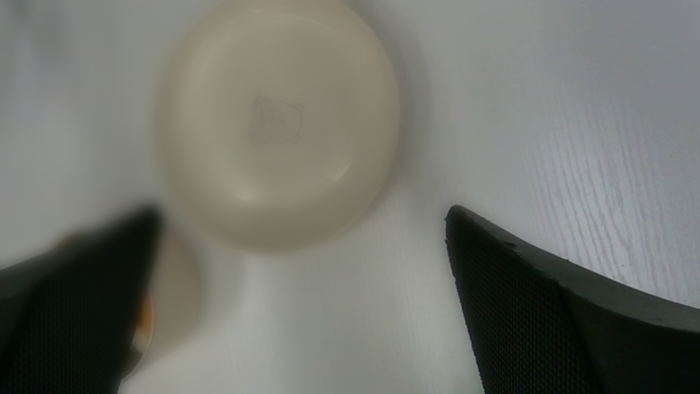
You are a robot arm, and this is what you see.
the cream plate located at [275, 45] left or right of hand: left
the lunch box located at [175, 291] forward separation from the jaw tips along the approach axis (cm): 6.5
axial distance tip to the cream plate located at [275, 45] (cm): 21.7
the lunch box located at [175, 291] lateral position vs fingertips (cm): left: 9.7
